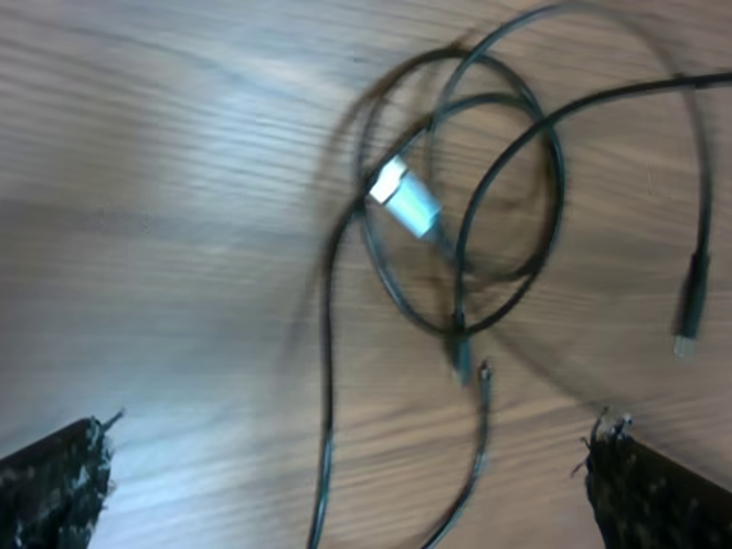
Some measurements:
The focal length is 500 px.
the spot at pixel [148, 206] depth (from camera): 20.7 cm
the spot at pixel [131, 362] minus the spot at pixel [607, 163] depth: -7.2 cm
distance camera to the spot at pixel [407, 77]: 23.5 cm
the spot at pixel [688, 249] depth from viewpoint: 33.4 cm
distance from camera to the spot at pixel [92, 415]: 21.9 cm
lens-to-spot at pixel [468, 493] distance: 31.3 cm
